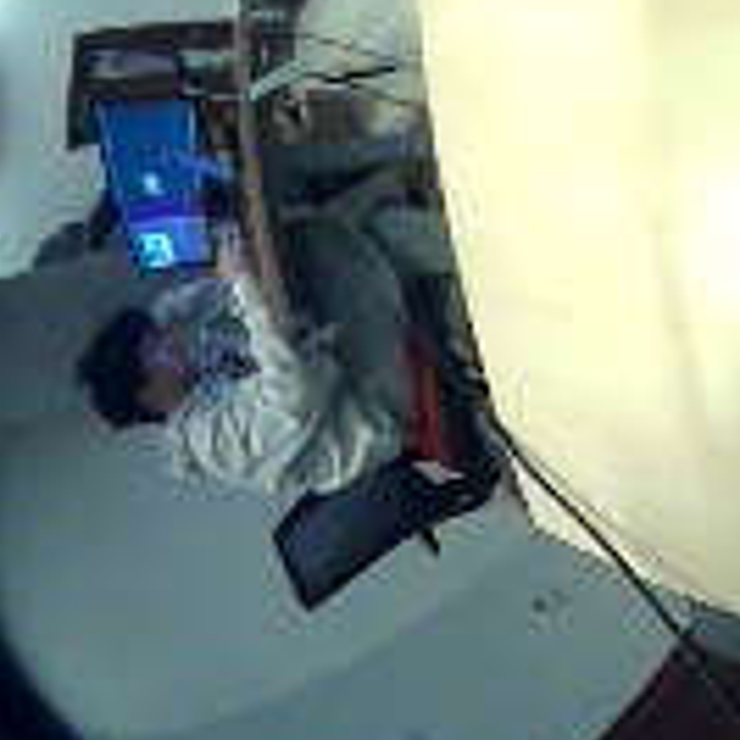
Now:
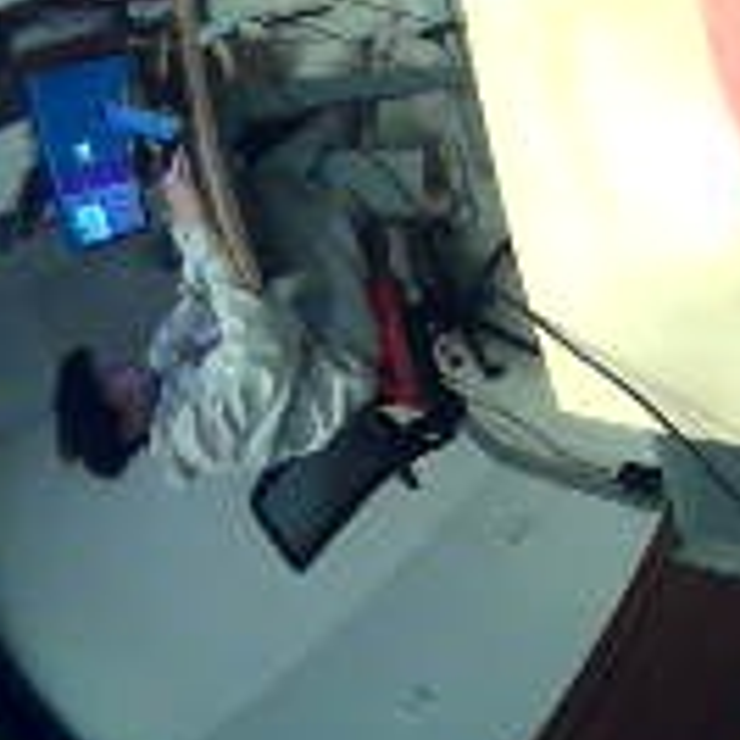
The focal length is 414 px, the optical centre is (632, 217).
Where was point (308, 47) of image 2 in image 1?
[379, 104]
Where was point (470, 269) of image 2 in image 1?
hidden
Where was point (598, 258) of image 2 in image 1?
[548, 373]
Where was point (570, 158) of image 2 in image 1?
[512, 250]
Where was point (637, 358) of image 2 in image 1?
[593, 492]
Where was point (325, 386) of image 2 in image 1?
[350, 434]
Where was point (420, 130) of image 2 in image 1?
hidden
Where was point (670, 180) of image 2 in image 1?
[615, 290]
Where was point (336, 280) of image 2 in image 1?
[375, 334]
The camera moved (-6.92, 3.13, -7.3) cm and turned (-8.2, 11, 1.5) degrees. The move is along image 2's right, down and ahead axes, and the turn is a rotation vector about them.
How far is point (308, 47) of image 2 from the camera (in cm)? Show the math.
Same point in image 1: (379, 104)
Lens distortion: too large to triangulate
Depth by eye ≈ 155.3 cm
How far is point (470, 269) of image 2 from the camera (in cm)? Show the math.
Same point in image 1: hidden, so can't triangulate
Depth by eye ≈ 148.8 cm
